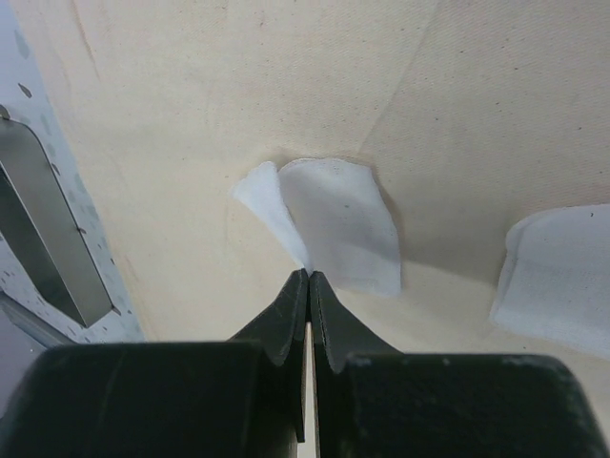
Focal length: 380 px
<question>I want to know how far the spot at pixel <320, 147> is from the camera. Reply in plain English.</question>
<answer>The distance between the camera and the spot at pixel <320, 147> comes out to 5.7 inches.</answer>
<question>What is the Euclidean distance between the spot at pixel <516, 192> and the spot at pixel <320, 147>? Reply in plain English.</question>
<answer>As the crow flies, the spot at pixel <516, 192> to the spot at pixel <320, 147> is 2.8 inches.</answer>
<question>Depth estimate for the spot at pixel <41, 51>, please. Reply in plain English.</question>
<answer>Along the camera's viewing axis, the spot at pixel <41, 51> is 8.1 inches out.</answer>
<question>From where the camera is, is the spot at pixel <93, 285> the more distant one compared to the spot at pixel <516, 192>?</question>
<answer>yes</answer>
